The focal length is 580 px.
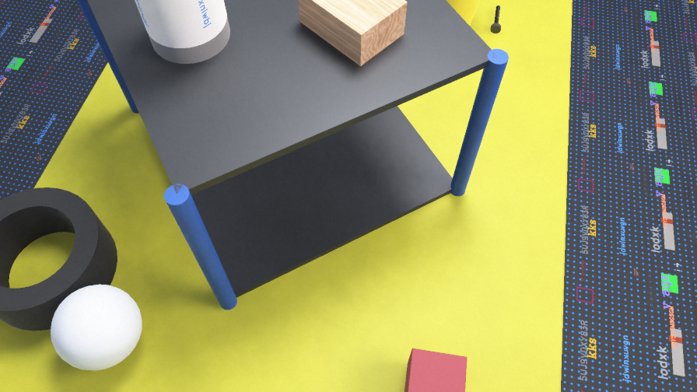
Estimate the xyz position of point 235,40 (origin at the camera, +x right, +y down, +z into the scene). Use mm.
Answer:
(-82, -113, 424)

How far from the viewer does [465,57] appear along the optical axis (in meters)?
0.415

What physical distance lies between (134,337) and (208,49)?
0.753 feet

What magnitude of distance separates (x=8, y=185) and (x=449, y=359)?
1.255 m

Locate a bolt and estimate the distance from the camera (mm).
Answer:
(496,25), 672 mm

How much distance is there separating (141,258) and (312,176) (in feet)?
0.577

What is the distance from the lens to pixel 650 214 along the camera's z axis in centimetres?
130.7

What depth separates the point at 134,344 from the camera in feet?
1.509

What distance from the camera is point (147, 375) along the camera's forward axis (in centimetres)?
47.7

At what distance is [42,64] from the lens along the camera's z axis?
5.050ft

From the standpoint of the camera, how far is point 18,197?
509mm

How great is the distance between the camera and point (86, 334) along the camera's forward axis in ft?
1.414

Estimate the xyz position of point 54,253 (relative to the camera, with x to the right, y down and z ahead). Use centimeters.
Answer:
(-27.0, 5.3, 53.4)

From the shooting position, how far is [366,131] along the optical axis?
0.598m

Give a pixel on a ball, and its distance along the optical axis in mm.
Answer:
(96, 327), 433 mm

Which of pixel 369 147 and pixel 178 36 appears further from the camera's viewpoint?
pixel 369 147

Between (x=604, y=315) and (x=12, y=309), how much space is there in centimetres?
108.0

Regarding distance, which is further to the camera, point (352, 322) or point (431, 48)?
point (352, 322)

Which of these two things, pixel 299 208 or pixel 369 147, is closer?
pixel 299 208
